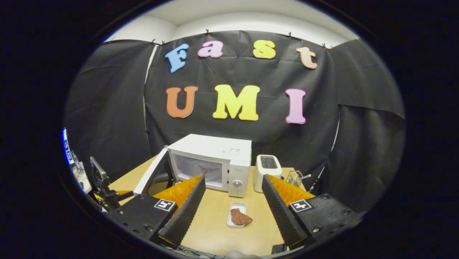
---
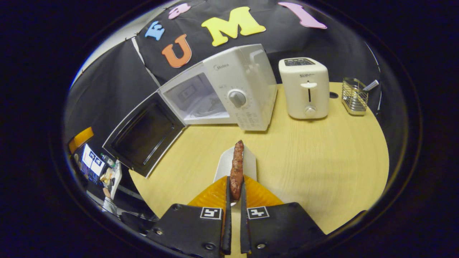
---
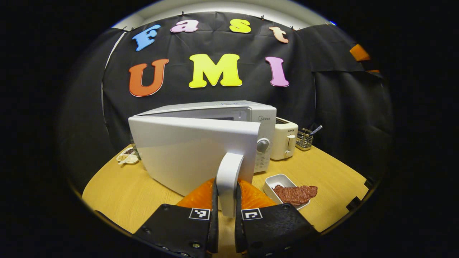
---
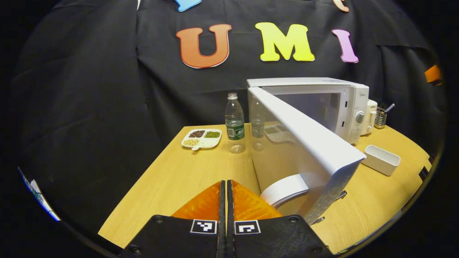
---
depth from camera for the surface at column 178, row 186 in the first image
Roughly 106 mm.
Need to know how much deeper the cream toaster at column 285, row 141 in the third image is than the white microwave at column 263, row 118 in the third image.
Roughly 112 mm.
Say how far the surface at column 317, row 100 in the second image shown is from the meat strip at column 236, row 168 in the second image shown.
Roughly 266 mm.
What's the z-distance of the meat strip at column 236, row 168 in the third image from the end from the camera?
Roughly 138 mm.
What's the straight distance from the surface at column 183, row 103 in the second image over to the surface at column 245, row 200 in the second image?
Roughly 535 mm.
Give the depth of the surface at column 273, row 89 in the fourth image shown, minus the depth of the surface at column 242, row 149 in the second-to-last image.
227 mm.
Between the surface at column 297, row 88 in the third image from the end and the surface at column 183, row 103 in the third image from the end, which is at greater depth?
The surface at column 183, row 103 in the third image from the end.
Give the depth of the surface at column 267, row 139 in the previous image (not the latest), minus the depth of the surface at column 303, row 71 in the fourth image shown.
-431 mm.
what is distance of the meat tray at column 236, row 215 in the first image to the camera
Roughly 372 mm.
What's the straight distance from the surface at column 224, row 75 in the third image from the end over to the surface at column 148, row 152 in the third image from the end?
Roughly 454 mm.
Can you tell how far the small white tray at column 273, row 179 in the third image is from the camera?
Roughly 285 mm.
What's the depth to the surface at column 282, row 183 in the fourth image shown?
Roughly 117 mm.
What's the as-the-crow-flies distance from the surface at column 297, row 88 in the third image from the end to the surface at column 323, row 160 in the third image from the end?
Roughly 204 mm.
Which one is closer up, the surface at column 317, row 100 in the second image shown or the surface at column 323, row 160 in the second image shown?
The surface at column 323, row 160 in the second image shown.
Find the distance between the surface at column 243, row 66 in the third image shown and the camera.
Roughly 687 mm.
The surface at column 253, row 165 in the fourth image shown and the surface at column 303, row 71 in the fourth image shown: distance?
Roughly 708 mm.
